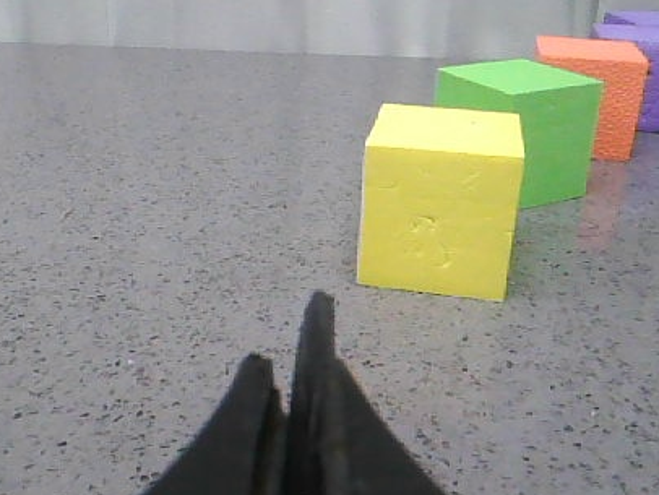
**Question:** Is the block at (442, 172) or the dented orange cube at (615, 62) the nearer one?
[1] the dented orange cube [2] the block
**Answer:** 2

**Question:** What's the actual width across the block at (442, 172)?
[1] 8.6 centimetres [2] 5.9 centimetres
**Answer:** 2

